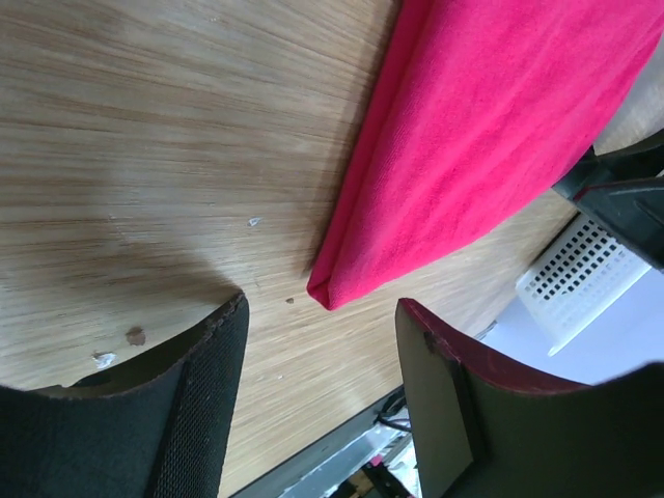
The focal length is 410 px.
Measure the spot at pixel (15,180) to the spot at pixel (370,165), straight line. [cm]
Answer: 8.9 cm
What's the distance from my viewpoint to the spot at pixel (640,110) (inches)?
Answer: 14.9 in
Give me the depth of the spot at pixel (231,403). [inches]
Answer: 4.9 in
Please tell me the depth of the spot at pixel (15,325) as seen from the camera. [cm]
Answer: 9.3 cm
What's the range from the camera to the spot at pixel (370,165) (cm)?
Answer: 12.7 cm
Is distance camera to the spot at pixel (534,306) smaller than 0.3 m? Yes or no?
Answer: No
